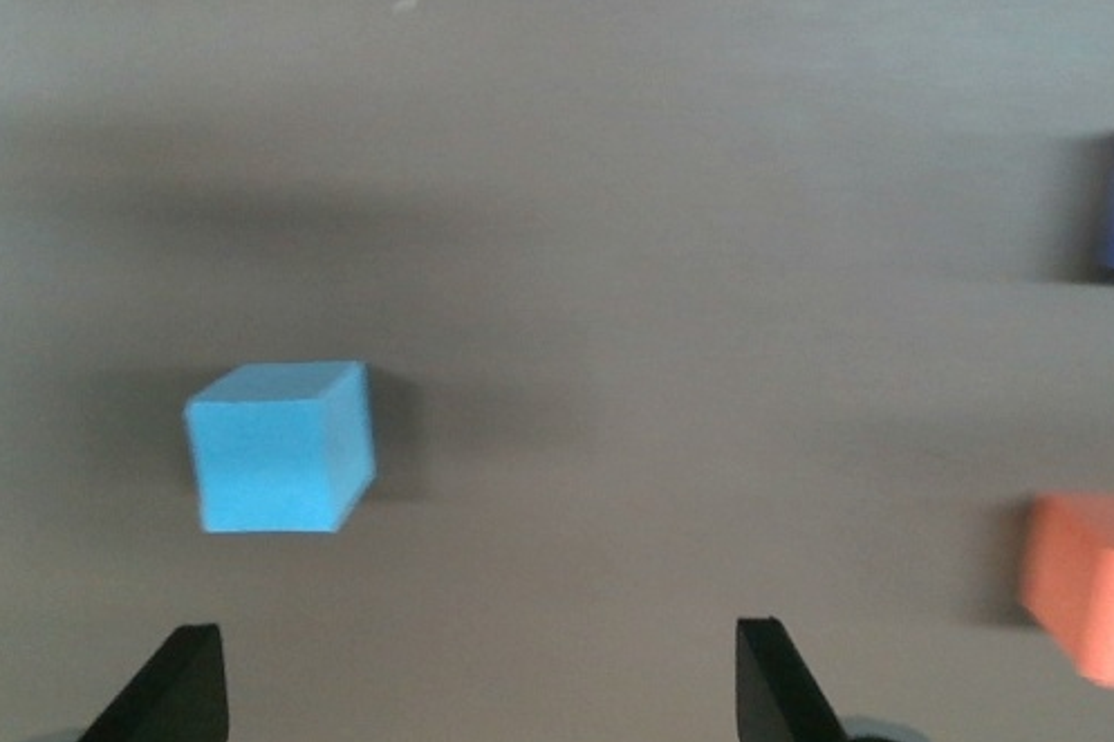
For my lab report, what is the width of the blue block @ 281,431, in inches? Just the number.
3.3

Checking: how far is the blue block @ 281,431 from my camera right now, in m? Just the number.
0.357

